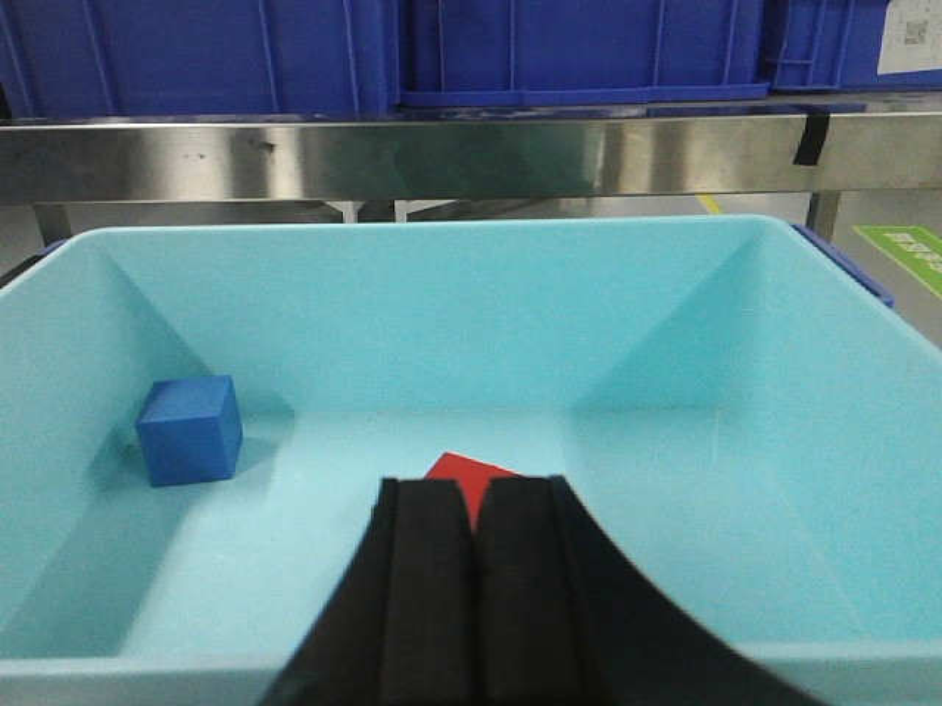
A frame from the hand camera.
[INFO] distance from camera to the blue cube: 30.7 cm
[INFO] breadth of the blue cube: 4.5 cm
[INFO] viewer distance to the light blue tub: 27.5 cm
